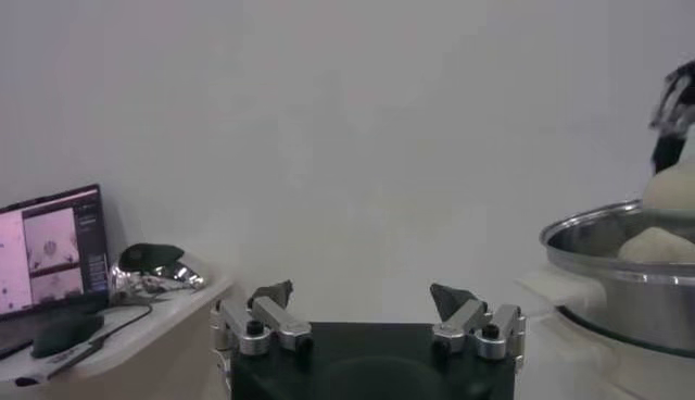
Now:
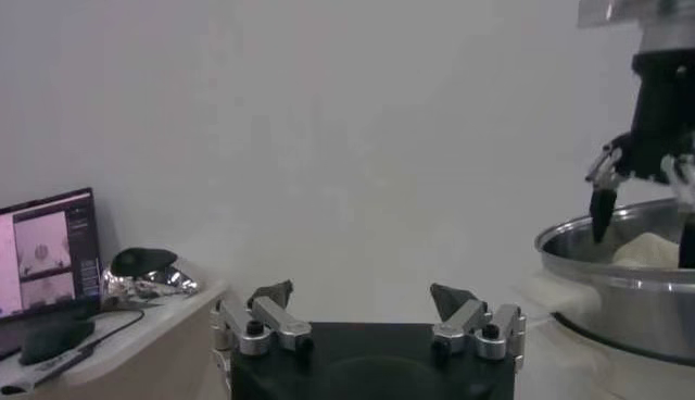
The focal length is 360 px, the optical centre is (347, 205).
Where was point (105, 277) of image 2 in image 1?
[113, 272]
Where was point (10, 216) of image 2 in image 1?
[19, 213]
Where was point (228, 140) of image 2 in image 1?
[233, 136]
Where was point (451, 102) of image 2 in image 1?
[456, 97]
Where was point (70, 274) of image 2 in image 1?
[78, 269]
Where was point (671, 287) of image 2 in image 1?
[677, 280]
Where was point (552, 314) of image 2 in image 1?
[557, 308]
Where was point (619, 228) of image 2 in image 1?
[625, 223]
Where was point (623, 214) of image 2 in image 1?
[629, 209]
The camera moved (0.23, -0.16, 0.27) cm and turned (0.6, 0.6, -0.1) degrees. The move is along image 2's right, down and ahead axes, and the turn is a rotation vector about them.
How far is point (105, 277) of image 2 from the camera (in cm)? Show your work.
Match in image 1: (113, 272)
Lens distortion: small
Without the rotation = (113, 272) rotated by (-0.6, -0.6, 0.1) degrees = (107, 276)
Disparity in x = 107 − 105 = 2 px, too small to triangulate
Depth ≈ 69.0 cm
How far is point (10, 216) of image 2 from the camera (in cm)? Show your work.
Match in image 1: (19, 213)
Lens distortion: small
Without the rotation = (19, 213) rotated by (-0.6, -0.6, 0.1) degrees = (12, 216)
Disparity in x = 12 − 10 = 2 px, too small to triangulate
Depth ≈ 77.9 cm
